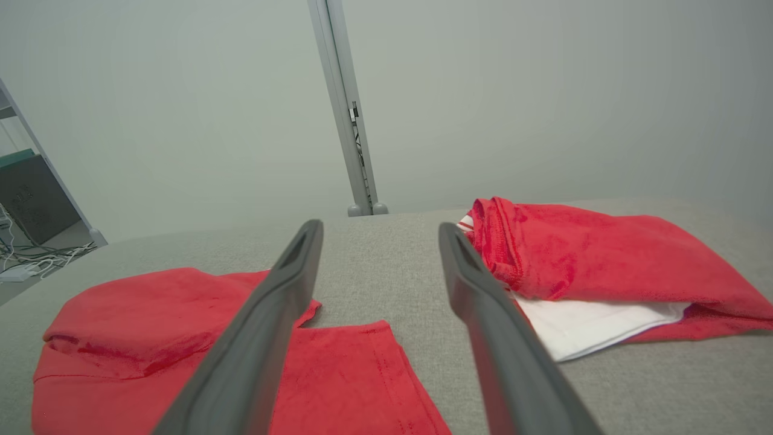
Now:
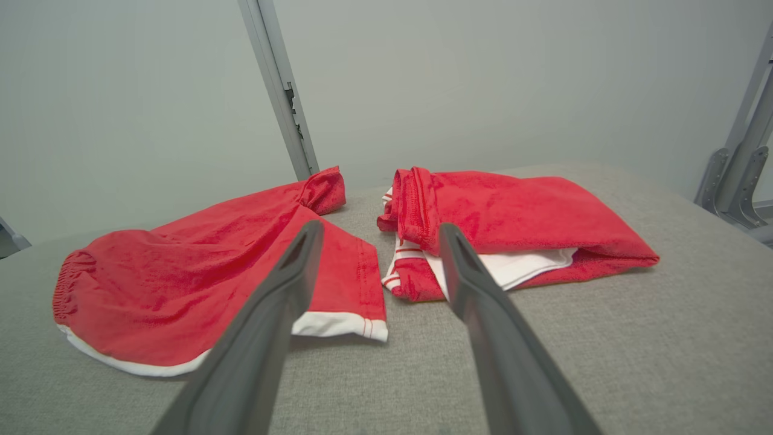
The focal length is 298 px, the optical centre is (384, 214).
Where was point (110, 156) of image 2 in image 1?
[184, 164]
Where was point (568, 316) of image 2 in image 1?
[684, 381]
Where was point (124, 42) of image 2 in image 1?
[207, 61]
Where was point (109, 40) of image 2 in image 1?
[194, 59]
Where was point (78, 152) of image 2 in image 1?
[156, 158]
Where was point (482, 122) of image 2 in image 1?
[549, 147]
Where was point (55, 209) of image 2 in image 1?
[130, 209]
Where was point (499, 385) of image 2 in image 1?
on the gripper
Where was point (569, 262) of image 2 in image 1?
[679, 317]
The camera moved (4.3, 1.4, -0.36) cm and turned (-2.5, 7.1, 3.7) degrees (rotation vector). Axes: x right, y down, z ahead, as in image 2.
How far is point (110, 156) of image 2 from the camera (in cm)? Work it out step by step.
In image 1: (184, 164)
Lens distortion: too large to triangulate
Estimated depth ≈ 75.1 cm
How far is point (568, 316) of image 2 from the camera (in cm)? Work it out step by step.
In image 1: (684, 381)
Lens distortion: too large to triangulate
Estimated depth ≈ 20.9 cm
